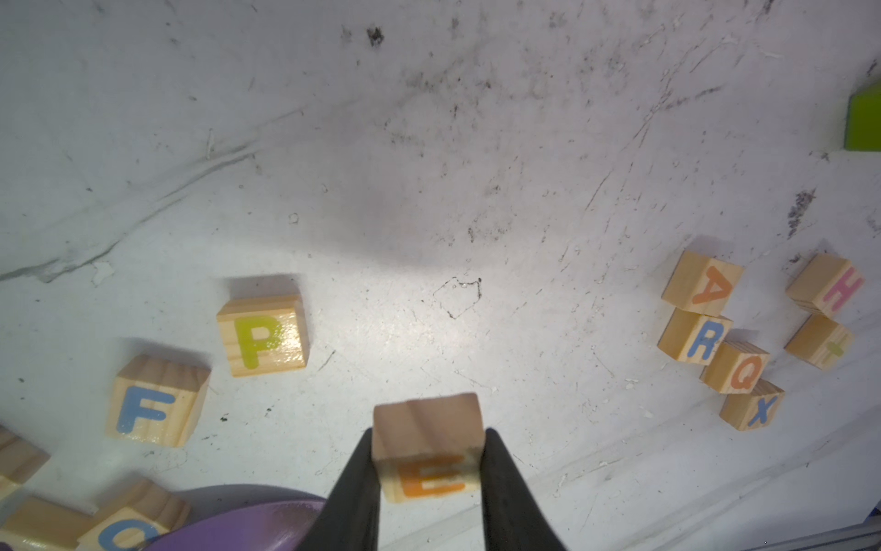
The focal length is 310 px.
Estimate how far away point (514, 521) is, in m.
0.062
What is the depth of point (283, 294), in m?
0.141
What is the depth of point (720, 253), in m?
0.186
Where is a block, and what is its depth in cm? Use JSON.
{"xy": [429, 437], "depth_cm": 8.5}
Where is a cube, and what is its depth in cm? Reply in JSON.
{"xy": [705, 278], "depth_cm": 17.0}
